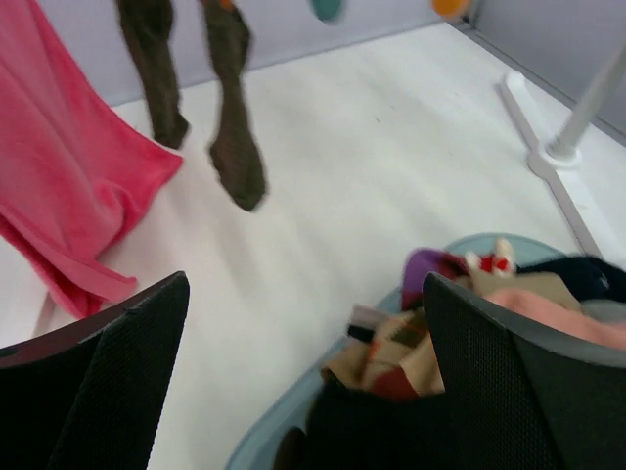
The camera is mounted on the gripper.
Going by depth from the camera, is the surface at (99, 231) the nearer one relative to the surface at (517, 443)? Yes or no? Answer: no
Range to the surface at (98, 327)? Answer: 4 in
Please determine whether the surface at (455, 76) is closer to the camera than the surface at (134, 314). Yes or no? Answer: no
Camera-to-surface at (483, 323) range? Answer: 4 in
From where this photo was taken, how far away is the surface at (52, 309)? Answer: 15 in
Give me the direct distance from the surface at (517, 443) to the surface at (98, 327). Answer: 4 in
